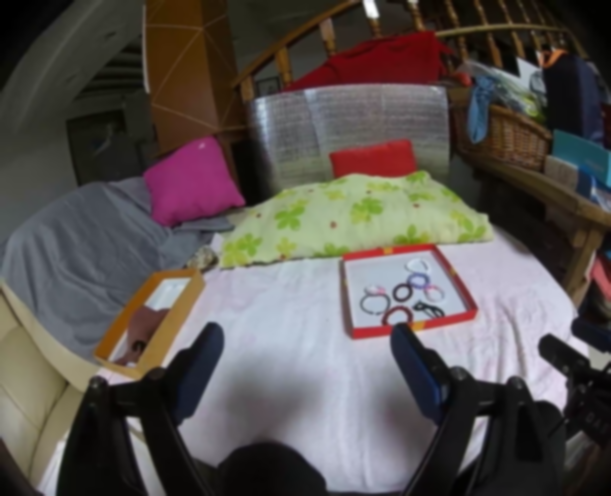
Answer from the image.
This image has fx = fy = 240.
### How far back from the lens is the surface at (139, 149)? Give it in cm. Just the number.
342.8

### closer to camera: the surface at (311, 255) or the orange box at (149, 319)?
orange box at (149, 319)

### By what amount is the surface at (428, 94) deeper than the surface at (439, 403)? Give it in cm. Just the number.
72.2

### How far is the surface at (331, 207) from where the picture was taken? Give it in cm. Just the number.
68.8

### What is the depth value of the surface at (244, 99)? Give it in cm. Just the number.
102.2

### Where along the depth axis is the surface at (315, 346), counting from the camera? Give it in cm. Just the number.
42.1

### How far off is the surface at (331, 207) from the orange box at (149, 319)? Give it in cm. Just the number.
59.7

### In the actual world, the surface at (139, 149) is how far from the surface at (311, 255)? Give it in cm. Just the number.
487.9

